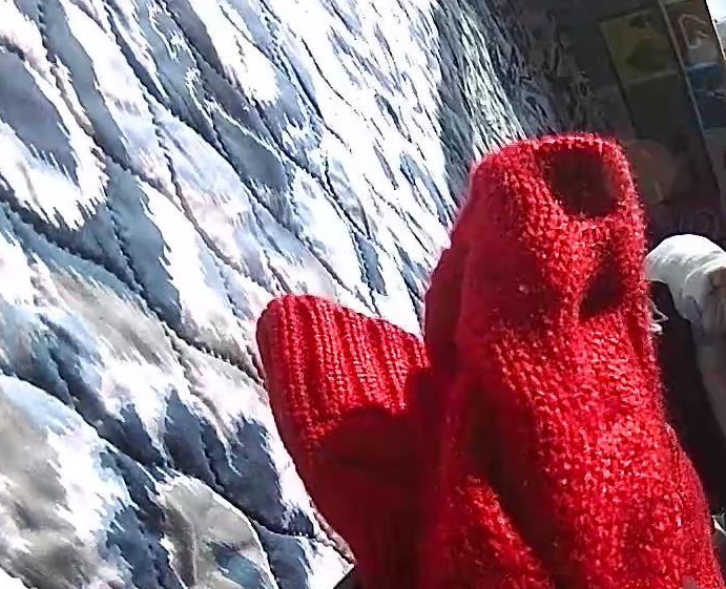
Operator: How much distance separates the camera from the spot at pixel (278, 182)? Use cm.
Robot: 33.2 cm
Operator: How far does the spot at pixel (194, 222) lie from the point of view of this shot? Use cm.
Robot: 26.4 cm
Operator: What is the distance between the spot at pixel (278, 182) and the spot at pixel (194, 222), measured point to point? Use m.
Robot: 0.075 m
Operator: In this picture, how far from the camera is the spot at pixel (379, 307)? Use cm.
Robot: 38.8 cm
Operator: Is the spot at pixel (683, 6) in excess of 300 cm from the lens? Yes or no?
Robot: no
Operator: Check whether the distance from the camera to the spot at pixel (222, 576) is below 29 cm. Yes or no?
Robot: yes
